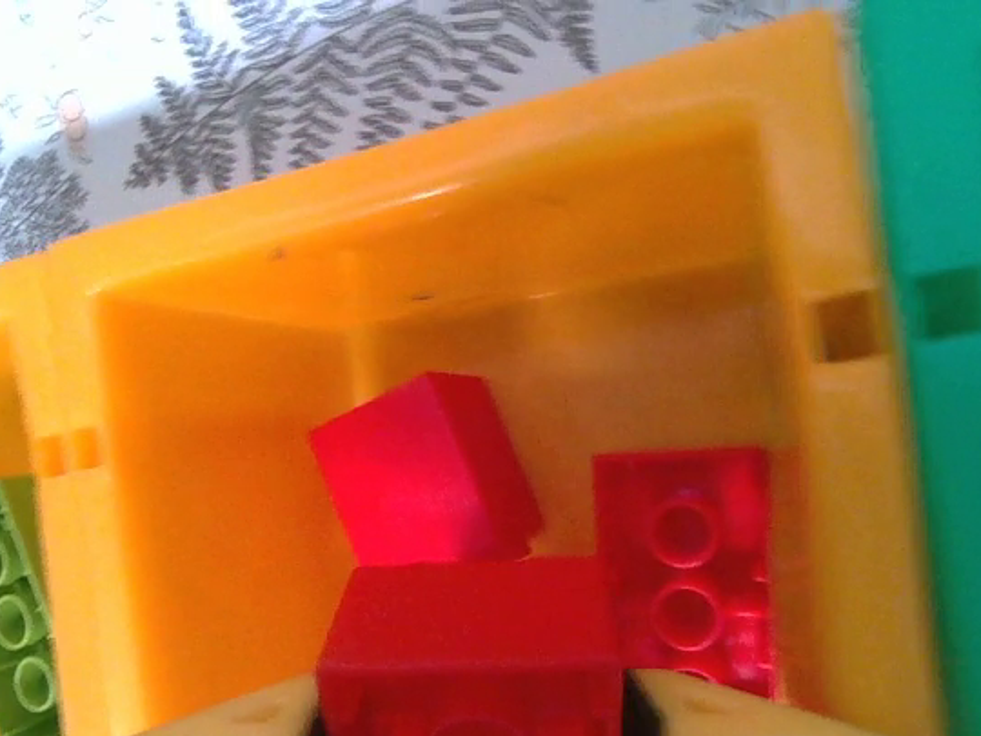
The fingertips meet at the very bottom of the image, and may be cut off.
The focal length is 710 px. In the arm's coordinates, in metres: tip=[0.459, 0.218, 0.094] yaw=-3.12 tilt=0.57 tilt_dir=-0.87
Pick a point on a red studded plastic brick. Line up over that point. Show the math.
Red studded plastic brick: pixel (471, 698)
Spot straight below the gripper: (484, 705)
Error right in the image ≈ 0.003 m
Error up in the image ≈ 0.007 m
Image right, in the arm's axes = (cos(yaw), sin(yaw)) = (cos(-3.12), sin(-3.12)) = (-1.000, -0.022)
Image up, in the arm's axes = (-sin(yaw), cos(yaw)) = (0.022, -1.000)
Move = error right · image right + error up · image up = 0.003 · (-1.000, -0.022) + 0.007 · (0.022, -1.000) = (-0.003, -0.007) m
New position = tip + move = (0.459, 0.218) + (-0.003, -0.007) = (0.456, 0.211) m
Length of the move = √((-0.003)² + (-0.007)²) = 0.008 m
Lined up already (within 0.02 m)? 0.008 < 0.02, so yes
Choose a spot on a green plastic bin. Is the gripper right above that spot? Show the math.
Green plastic bin: pixel (961, 364)
Spot straight below the gripper: (484, 705)
Error right in the image ≈ 0.053 m
Error up in the image ≈ 0.042 m
Image right, in the arm's axes = (cos(yaw), sin(yaw)) = (cos(-3.12), sin(-3.12)) = (-1.000, -0.022)
Image up, in the arm's axes = (-sin(yaw), cos(yaw)) = (0.022, -1.000)
Move = error right · image right + error up · image up = 0.053 · (-1.000, -0.022) + 0.042 · (0.022, -1.000) = (-0.052, -0.043) m
New position = tip + move = (0.459, 0.218) + (-0.052, -0.043) = (0.407, 0.175) m
Length of the move = √((-0.052)² + (-0.043)²) = 0.067 m
Lined up (within 0.02 m)? 0.067 ≥ 0.02, so no
